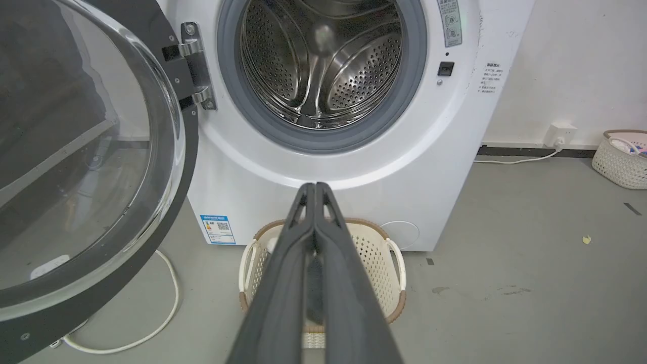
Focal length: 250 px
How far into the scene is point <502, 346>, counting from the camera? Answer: Around 19.2 in.
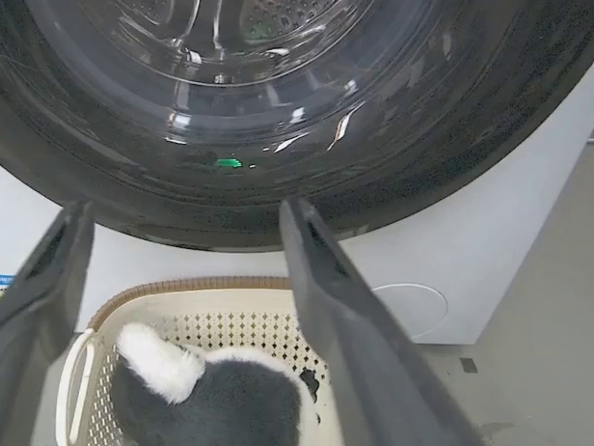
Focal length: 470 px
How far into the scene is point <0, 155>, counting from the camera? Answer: Around 13.5 in.
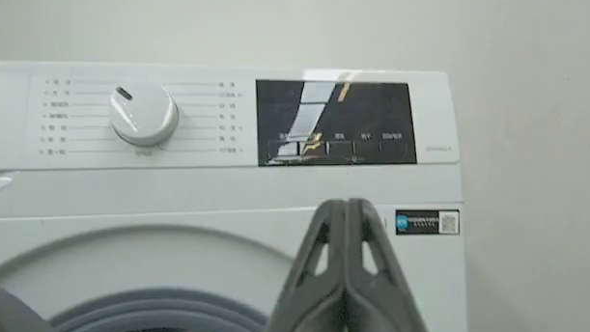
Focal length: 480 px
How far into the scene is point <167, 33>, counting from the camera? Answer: Around 39.9 in.
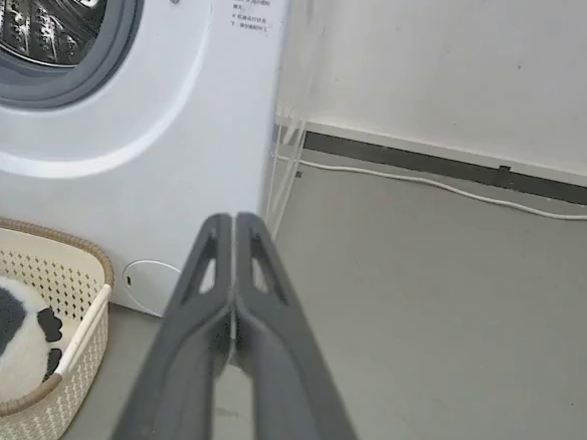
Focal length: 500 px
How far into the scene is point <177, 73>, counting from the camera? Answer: Around 17.3 in.
